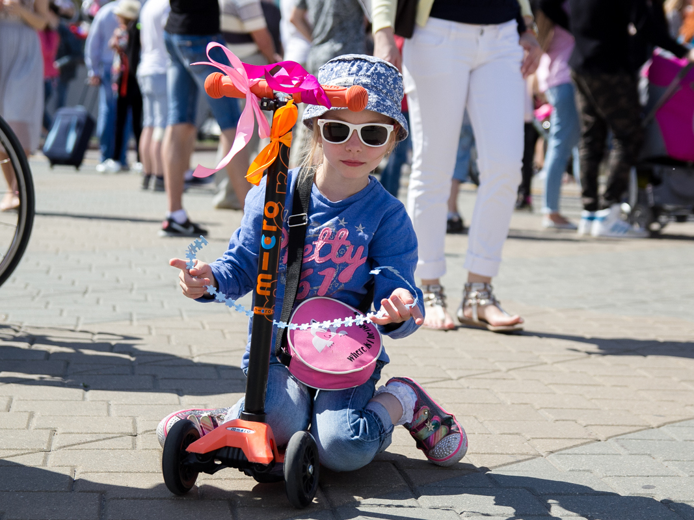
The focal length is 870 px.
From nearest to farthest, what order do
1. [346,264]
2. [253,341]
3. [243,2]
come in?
[253,341], [346,264], [243,2]

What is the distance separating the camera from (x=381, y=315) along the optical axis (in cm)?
214

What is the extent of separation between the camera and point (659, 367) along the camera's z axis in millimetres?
3589

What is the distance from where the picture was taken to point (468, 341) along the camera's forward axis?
3.87 meters

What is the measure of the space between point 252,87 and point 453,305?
9.41 ft

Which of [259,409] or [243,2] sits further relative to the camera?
[243,2]

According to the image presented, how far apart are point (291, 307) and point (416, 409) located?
478mm

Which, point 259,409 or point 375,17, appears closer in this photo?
point 259,409

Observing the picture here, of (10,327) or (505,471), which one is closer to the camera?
(505,471)

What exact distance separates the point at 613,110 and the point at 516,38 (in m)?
3.37

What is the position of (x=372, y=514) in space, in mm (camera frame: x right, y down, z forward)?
(60, 600, 2057)

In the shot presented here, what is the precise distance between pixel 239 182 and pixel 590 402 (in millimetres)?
3617

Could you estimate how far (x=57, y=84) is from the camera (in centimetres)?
1609

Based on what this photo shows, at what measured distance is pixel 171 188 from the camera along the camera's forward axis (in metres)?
6.25

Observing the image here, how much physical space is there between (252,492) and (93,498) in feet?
1.24

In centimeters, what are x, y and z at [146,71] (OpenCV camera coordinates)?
(-197, -185, 857)

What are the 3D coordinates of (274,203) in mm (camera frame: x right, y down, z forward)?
(-166, -128, 1991)

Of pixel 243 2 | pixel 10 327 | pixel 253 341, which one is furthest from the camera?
pixel 243 2

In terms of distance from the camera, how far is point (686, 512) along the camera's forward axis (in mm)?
2151

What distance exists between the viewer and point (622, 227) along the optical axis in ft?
25.2

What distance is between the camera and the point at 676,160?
742 centimetres

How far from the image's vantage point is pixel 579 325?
4.32 metres

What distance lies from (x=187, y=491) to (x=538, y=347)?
213cm
